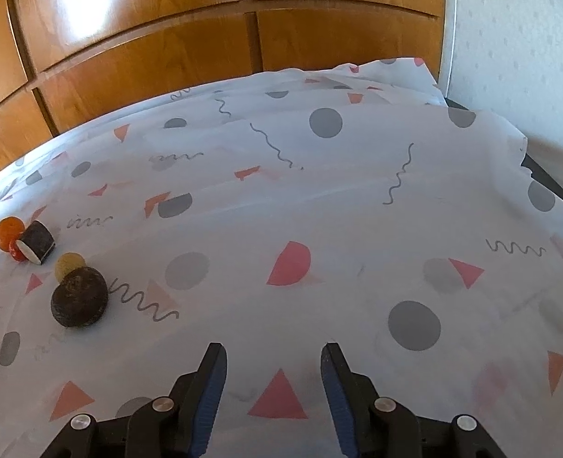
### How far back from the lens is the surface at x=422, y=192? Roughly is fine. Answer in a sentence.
The camera is 216 millimeters from the surface at x=422, y=192.

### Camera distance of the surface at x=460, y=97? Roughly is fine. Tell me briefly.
Around 464 millimeters.

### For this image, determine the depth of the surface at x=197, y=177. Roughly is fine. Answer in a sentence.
The depth is 256 millimeters.

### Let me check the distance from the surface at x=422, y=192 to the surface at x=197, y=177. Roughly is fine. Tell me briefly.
Roughly 199 millimeters.

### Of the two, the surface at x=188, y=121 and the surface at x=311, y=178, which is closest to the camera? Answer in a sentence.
The surface at x=311, y=178 is closest.

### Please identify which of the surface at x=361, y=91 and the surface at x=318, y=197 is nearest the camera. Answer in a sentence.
It looks like the surface at x=318, y=197 is nearer.

